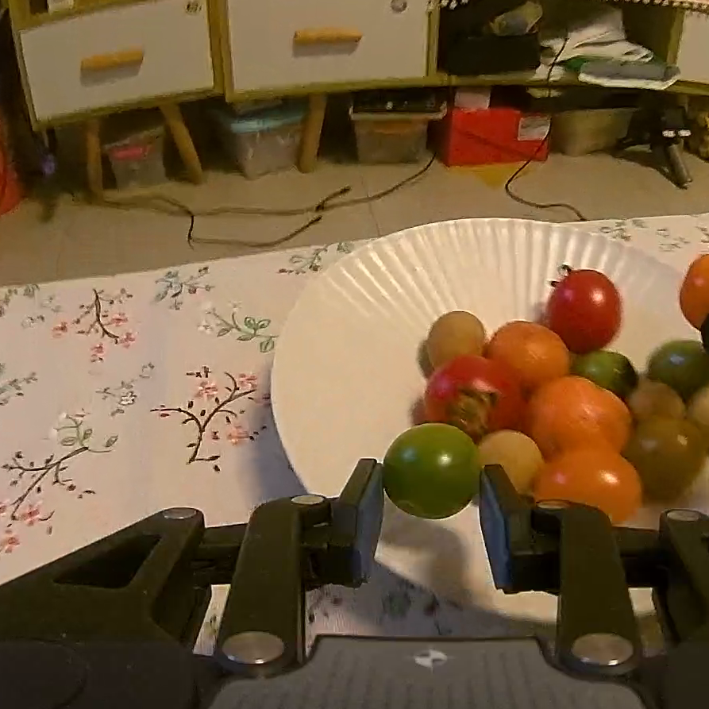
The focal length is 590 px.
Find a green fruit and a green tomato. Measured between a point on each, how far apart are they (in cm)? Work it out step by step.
Green fruit: pixel (607, 367), depth ≈ 23.7 cm
Green tomato: pixel (431, 472), depth ≈ 14.5 cm
Difference in the image plane ≈ 7.6 cm
Depth difference = 23.7 - 14.5 = 9.2 cm
Straight-line distance = √(difference in the image plane² + depth difference²) = √(7.6² + 9.2²) = 11.9 cm
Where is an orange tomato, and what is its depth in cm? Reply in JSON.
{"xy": [595, 475], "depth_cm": 18.3}
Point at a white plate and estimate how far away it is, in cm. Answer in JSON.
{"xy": [348, 383], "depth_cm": 23.2}
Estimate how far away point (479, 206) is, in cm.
106.6
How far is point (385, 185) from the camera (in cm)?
111.0
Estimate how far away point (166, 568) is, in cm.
7.5
